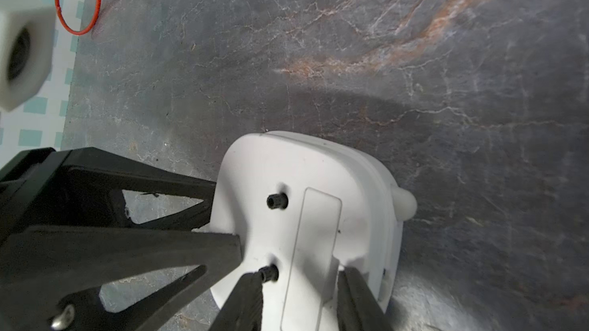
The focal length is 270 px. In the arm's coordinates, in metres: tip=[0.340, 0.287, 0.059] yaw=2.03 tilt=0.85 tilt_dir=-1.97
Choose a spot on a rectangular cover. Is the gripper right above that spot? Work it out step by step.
Rectangular cover: pixel (316, 240)
Going straight down, the gripper lands at: (318, 283)
Gap right in the image ≈ -0.001 m
Gap up in the image ≈ 0.015 m
Image right, in the arm's axes = (cos(yaw), sin(yaw)) = (cos(2.03), sin(2.03)) = (-0.443, 0.896)
Image up, in the arm's axes = (-sin(yaw), cos(yaw)) = (-0.896, -0.443)
Move = gap right × image right + gap up × image up = -0.001 × (-0.443, 0.896) + 0.015 × (-0.896, -0.443) = (-0.013, -0.008) m
Target = tip + move = (0.340, 0.287) + (-0.013, -0.008) = (0.327, 0.279) m
Distance to move = √((-0.013)² + (-0.008)²) = 0.015 m
Lined up (within 0.02 m)? 0.015 < 0.02, so yes
